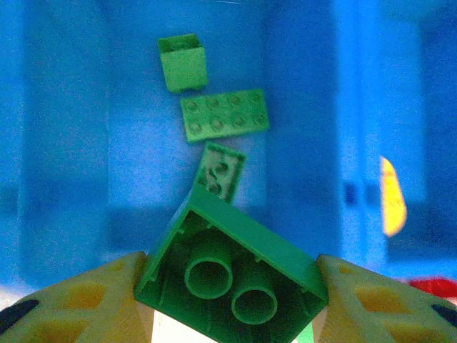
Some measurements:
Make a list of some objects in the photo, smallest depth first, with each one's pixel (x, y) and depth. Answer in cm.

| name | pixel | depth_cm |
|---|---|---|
| blue plastic bin | [356, 161] | 12.6 |
| yellow object | [394, 209] | 21.2 |
| red object | [443, 288] | 23.3 |

